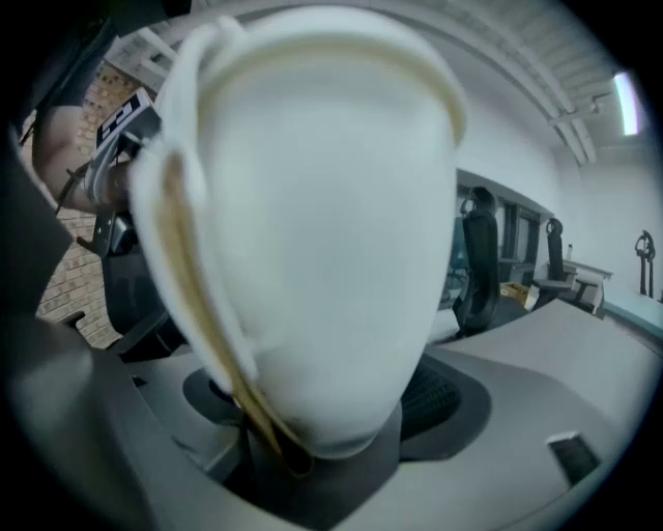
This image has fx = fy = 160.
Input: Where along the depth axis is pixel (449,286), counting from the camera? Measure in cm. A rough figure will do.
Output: 143 centimetres
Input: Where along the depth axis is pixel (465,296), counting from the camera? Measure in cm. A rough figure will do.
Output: 74 centimetres
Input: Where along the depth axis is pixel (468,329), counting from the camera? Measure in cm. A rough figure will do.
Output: 67 centimetres
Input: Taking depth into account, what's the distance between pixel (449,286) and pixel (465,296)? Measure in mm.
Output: 832 millimetres
